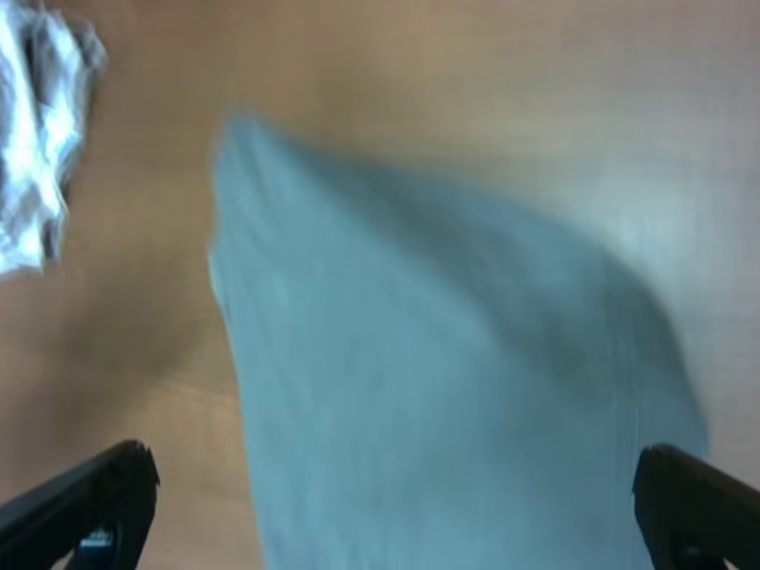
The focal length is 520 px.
Measured only along the gripper's pointing direction, how far away from the fingertips is the grey cloth at (456, 355) (millimeters)? Leave out the unit.

244

Which direction, left or right, aligns the end effector with the grey cloth at (456, 355)?

right

